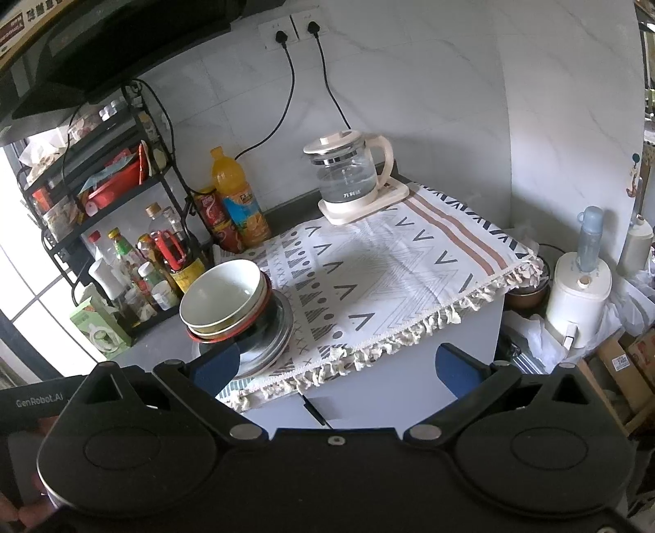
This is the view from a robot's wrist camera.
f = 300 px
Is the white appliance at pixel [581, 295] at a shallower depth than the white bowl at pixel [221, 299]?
No.
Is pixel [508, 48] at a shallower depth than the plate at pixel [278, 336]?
No.
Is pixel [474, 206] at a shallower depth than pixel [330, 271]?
No.
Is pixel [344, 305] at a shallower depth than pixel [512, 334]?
Yes.
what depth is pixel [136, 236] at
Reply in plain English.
About 71.8 centimetres.
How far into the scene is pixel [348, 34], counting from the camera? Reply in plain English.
63.8 centimetres, roughly.
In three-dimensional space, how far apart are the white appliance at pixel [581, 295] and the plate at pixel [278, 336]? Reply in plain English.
approx 77.9 centimetres
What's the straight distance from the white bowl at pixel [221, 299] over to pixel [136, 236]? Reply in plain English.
It's about 43.3 centimetres.
